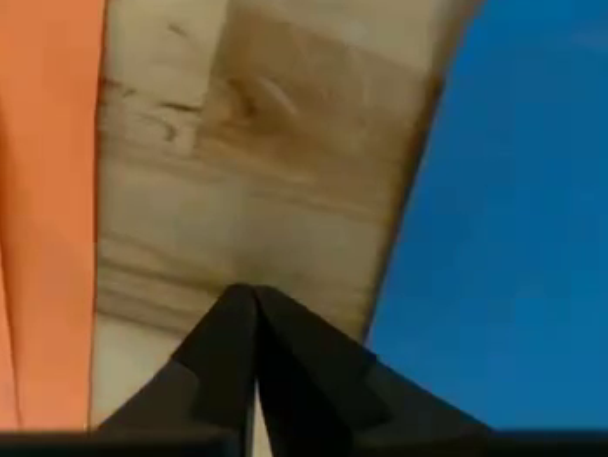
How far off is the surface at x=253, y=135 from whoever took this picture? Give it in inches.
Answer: approx. 4.0 inches
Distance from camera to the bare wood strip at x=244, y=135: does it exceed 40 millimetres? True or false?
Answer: true
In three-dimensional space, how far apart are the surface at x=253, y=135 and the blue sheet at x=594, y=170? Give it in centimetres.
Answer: approx. 5.9 centimetres
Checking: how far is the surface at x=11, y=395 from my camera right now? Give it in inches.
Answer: approx. 4.4 inches
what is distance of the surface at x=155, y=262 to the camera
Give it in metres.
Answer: approx. 0.105 metres
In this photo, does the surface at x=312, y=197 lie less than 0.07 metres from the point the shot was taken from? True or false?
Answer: false
